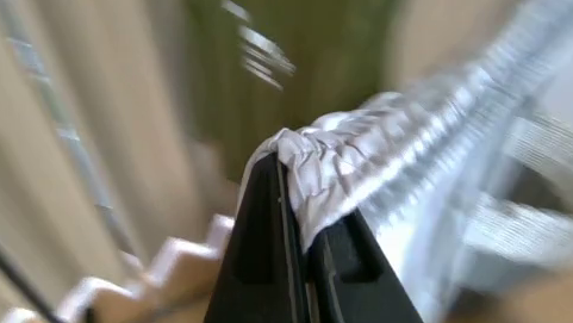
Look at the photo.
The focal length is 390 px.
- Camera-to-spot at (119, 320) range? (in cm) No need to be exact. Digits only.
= 104
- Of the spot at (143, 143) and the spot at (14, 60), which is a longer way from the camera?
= spot at (143, 143)
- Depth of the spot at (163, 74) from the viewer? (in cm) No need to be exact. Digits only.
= 79
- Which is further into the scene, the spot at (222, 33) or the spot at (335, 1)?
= spot at (222, 33)
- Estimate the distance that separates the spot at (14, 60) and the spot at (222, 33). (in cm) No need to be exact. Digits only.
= 34
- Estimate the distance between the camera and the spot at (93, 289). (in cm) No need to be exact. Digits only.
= 108
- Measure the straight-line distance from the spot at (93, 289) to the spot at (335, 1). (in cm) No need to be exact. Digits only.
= 102
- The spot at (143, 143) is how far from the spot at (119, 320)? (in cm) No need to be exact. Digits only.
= 53
